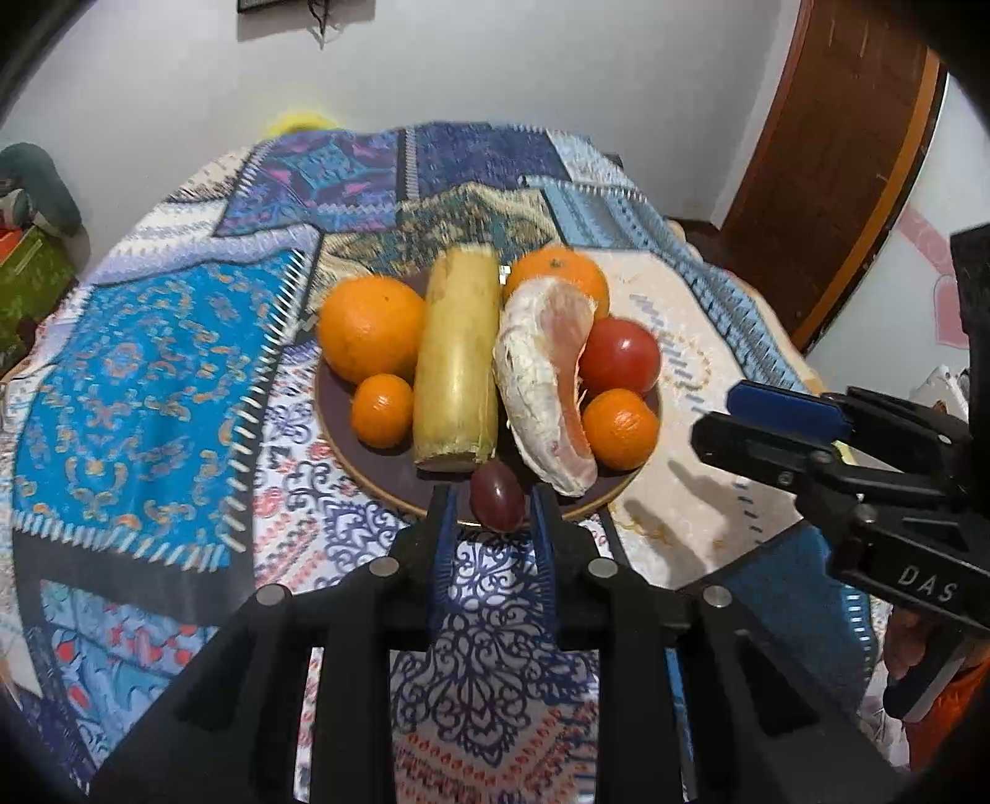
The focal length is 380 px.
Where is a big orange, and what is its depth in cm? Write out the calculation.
Position in the image: (555, 261)
Opposite edges: (511, 268), (608, 288)
Size in the image = sqrt((608 - 511)**2 + (288 - 268)**2) = 99 px
True size ~ 5.9 cm
Distance from the camera = focal length * true size / size in the image = 380 * 5.9 / 99 = 22.6 cm
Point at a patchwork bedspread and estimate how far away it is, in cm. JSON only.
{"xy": [184, 361], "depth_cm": 18.6}
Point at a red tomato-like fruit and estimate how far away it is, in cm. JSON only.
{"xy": [620, 355], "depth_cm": 18.5}
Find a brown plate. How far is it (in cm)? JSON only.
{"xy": [390, 475], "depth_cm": 15.6}
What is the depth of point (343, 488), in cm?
16.5
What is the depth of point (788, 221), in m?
1.314
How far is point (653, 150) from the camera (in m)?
1.335
